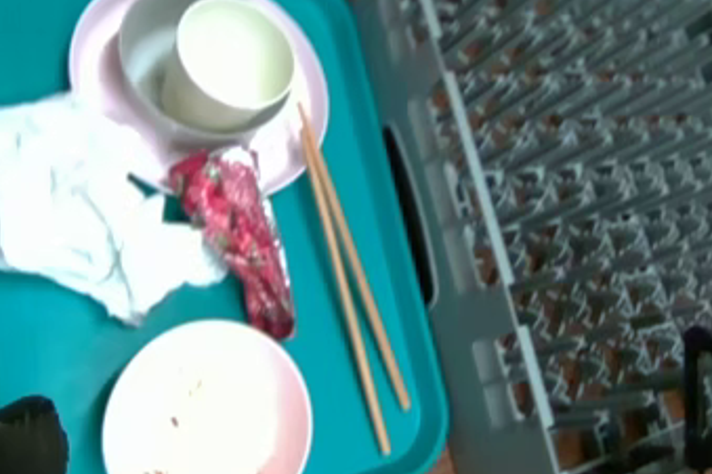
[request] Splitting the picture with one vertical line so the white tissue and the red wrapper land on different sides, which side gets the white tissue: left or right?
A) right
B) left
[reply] B)
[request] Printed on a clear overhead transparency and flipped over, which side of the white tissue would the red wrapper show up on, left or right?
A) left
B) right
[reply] A)
